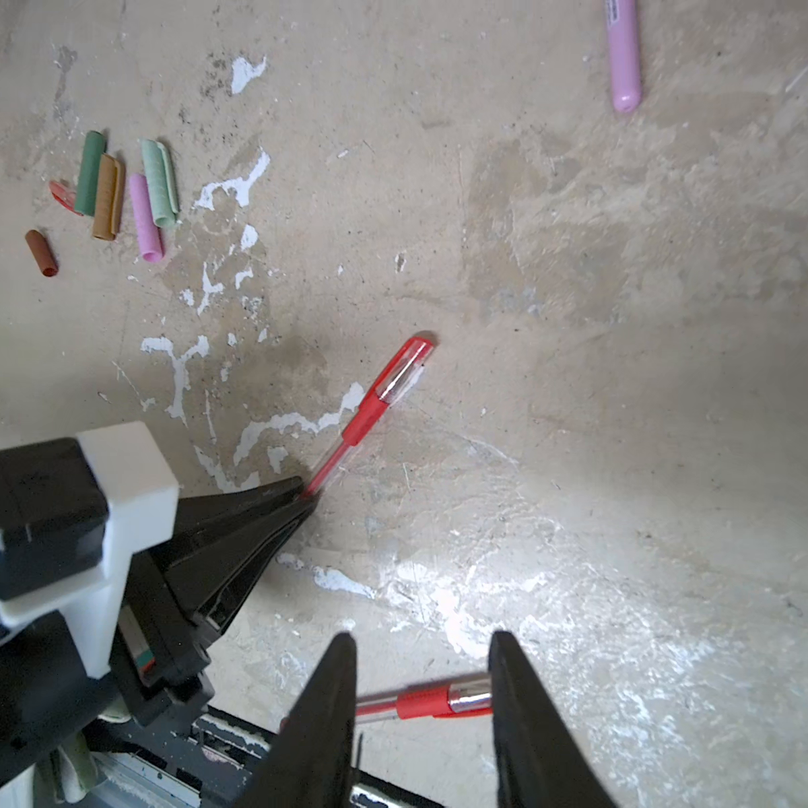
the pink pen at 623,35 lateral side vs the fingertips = right
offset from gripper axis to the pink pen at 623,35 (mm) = right: 80, up: 129
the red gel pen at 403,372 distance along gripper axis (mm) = 148
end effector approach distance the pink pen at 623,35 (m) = 0.158
